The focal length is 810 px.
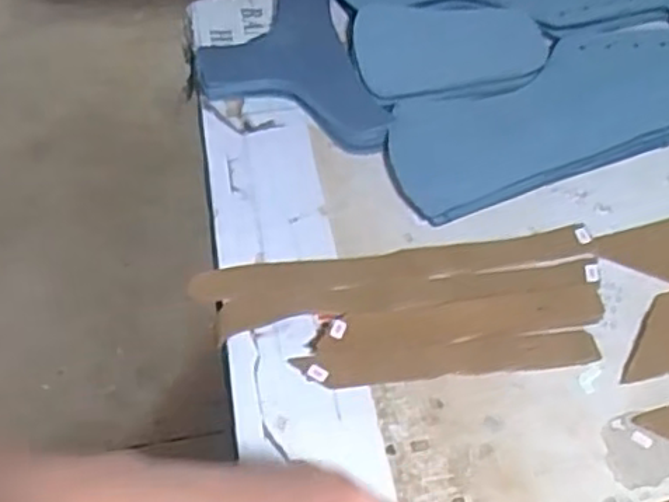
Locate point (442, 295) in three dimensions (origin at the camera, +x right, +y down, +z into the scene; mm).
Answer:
(50, 20, 375)

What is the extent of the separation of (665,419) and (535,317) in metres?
0.07

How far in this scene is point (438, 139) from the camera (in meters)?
0.43

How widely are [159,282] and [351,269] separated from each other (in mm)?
1136

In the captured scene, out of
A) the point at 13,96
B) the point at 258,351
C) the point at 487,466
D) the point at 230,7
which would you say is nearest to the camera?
the point at 487,466

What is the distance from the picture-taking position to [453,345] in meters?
0.36

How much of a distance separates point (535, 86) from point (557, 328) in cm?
15.5

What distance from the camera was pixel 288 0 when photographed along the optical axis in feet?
1.61

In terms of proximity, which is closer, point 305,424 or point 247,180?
point 305,424

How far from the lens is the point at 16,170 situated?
1570mm

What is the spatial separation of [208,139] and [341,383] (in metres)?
0.17

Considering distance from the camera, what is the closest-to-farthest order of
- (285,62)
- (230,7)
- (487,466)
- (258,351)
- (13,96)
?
(487,466)
(258,351)
(285,62)
(230,7)
(13,96)

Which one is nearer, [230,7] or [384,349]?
[384,349]

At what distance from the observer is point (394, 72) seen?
0.45 m

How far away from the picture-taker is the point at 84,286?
1478mm

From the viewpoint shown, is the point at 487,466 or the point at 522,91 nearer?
the point at 487,466

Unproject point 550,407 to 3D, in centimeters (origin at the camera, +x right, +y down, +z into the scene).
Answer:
(9.1, 6.6, 34.3)

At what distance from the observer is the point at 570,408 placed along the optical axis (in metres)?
0.34

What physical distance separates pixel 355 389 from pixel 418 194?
0.366 ft

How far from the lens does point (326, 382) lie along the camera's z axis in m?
0.35

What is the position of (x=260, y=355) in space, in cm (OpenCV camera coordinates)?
(-3.3, 4.6, 35.9)

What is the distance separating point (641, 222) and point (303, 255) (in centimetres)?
17.1

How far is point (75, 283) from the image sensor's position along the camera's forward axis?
1.48 metres
